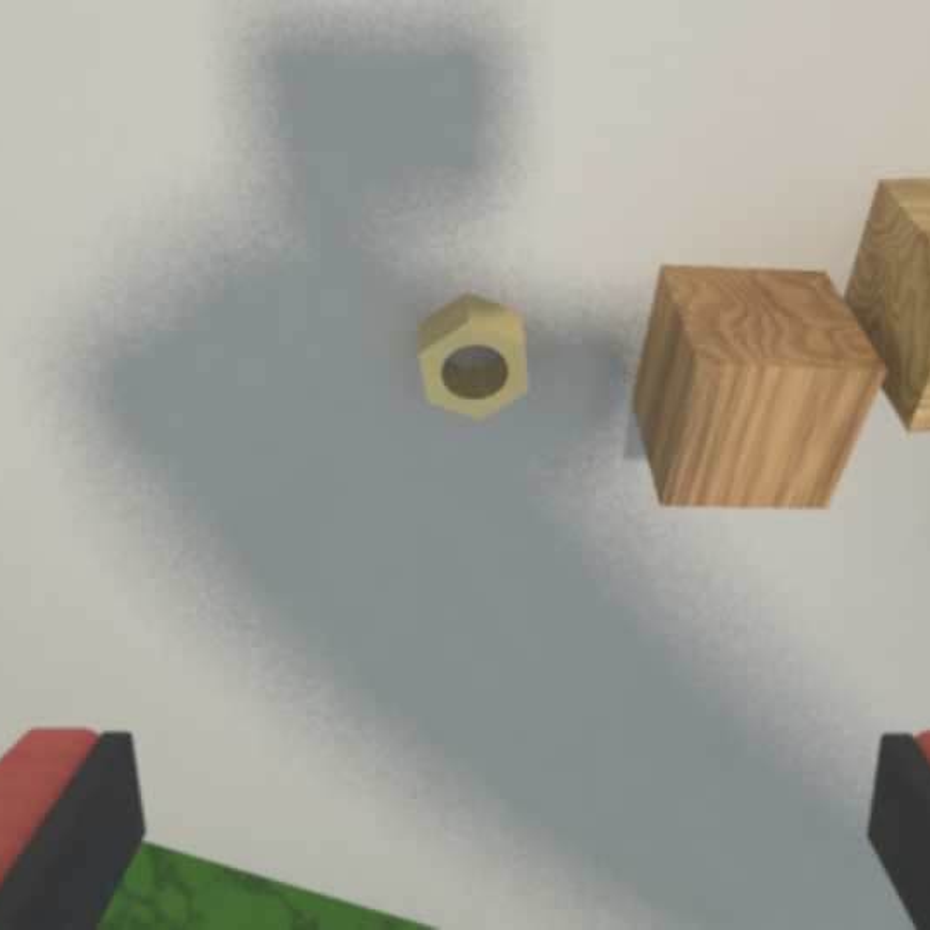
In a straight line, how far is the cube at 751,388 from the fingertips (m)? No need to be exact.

around 0.15 metres

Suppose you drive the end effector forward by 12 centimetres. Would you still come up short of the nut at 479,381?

yes

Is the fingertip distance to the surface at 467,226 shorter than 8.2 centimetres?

no

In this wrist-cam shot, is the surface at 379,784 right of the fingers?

no

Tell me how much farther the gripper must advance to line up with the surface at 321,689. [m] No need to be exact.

around 0.23 metres

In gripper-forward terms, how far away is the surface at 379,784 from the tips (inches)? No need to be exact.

around 10 inches

